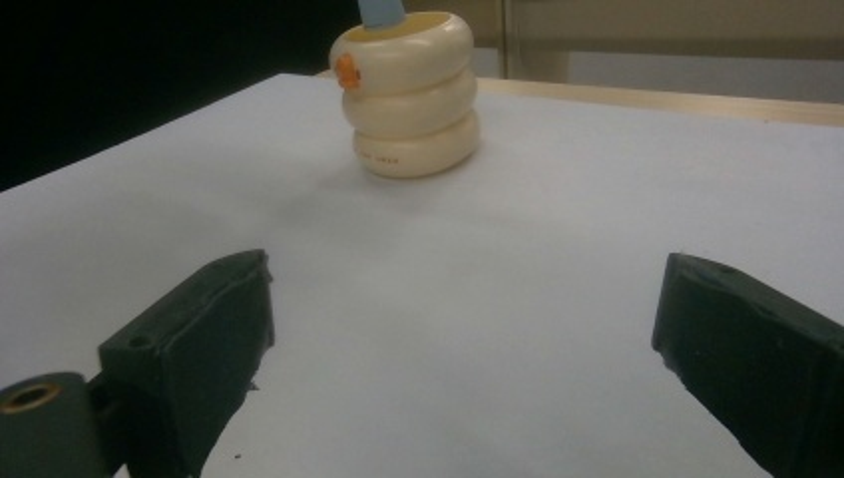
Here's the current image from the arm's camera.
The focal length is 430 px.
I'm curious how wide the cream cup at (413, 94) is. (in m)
0.098 metres
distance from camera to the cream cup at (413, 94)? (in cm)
28.9 centimetres
